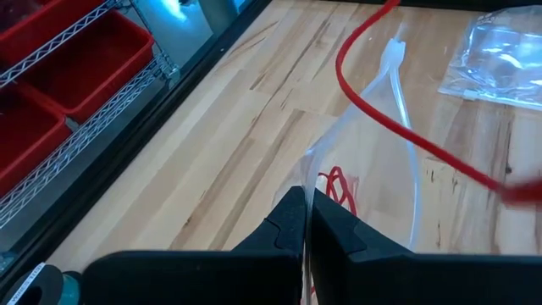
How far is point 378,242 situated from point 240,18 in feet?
1.881

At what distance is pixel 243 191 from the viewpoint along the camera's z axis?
336mm

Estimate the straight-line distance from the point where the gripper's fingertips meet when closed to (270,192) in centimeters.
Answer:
22.1

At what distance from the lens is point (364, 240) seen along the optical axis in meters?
0.065

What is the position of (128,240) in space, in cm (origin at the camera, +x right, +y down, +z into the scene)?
(-17.6, 10.3, 33.0)

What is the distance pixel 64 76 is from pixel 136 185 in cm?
129.7

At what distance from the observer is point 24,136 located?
3.974 feet

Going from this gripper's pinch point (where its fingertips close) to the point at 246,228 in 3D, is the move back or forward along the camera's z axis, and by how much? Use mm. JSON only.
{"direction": "forward", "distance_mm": 199}

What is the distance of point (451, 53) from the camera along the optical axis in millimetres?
399

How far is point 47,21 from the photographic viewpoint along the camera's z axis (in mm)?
1070

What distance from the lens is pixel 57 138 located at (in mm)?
1248

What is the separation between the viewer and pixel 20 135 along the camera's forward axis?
1209 millimetres

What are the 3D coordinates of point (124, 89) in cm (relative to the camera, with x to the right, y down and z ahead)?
(-79.0, -34.7, 144.0)

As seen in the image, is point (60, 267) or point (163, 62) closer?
point (60, 267)

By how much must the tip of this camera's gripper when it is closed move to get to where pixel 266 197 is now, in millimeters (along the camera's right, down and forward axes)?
(-19, 32, 216)

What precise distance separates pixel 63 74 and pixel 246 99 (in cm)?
132.8

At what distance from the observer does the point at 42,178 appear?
4.086ft

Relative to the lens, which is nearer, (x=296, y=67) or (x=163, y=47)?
(x=296, y=67)

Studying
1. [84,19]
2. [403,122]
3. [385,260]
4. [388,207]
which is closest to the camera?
[385,260]

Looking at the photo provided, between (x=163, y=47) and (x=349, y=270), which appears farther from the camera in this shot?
(x=163, y=47)

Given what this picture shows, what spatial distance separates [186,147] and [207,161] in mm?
47

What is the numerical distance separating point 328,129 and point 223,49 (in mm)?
276

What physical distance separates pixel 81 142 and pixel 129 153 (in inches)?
46.83

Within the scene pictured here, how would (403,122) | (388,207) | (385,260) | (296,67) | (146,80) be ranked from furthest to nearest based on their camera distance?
(146,80) > (296,67) > (403,122) > (388,207) > (385,260)

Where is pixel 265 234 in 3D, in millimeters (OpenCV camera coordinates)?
(-2, 19, 67)

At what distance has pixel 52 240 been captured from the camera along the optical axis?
1.119ft

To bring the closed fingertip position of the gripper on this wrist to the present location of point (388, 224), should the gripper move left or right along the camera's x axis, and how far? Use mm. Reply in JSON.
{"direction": "right", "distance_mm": 107}
